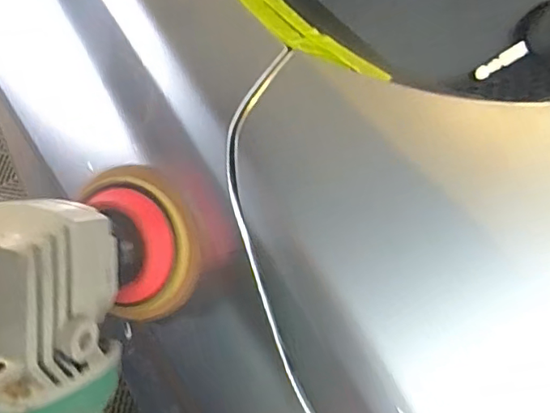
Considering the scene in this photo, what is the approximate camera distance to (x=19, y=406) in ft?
0.700

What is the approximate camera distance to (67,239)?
24.3cm

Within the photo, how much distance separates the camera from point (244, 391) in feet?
1.224

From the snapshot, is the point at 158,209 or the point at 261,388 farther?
the point at 261,388

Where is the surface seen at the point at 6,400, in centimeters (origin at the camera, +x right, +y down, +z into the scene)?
(-11.0, 7.9, 21.2)

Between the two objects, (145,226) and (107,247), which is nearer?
(107,247)

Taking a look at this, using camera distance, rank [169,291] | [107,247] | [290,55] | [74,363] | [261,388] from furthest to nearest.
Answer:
[261,388] → [169,291] → [290,55] → [107,247] → [74,363]

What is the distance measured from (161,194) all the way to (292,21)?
13.2 cm

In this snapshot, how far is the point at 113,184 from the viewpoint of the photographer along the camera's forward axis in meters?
0.340

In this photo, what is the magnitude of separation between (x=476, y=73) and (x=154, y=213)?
24.8 cm

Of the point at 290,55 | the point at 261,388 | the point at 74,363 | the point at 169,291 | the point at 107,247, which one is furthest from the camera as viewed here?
the point at 261,388

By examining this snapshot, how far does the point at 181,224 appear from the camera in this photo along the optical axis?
339mm

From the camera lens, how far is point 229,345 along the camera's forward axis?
1.251ft

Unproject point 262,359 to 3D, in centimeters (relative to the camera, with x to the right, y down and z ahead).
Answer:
(-1.0, 10.6, 37.5)

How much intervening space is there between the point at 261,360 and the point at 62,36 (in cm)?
106.7

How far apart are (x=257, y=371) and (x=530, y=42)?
30.3 cm

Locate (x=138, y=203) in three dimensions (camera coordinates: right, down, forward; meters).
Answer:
(-0.087, -0.002, 0.337)

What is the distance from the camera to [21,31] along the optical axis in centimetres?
119.2

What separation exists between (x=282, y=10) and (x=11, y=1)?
1045 millimetres

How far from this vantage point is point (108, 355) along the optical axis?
26.4 centimetres

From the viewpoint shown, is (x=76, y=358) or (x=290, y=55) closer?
(x=76, y=358)

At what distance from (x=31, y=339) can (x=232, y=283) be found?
0.565ft

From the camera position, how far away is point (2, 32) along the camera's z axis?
117.4 centimetres
